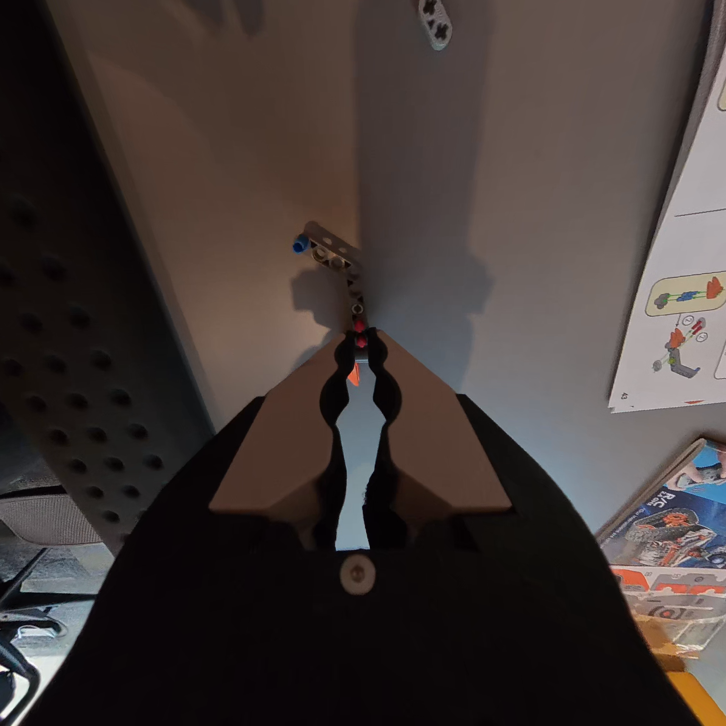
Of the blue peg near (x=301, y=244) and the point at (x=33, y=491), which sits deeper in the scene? It would be the point at (x=33, y=491).
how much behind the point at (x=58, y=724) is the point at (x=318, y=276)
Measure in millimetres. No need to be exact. Roughly 110 mm farther from the camera.
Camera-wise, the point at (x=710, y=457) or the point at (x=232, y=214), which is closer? The closer one is the point at (x=232, y=214).
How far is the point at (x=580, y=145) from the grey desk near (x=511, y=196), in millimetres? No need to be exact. Looks like 30 mm.
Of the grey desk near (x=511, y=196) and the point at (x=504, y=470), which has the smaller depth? The point at (x=504, y=470), I think.
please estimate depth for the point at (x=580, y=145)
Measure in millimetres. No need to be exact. I'd say 122 mm.
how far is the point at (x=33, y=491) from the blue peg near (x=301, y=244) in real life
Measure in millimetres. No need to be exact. Close to 495 mm.
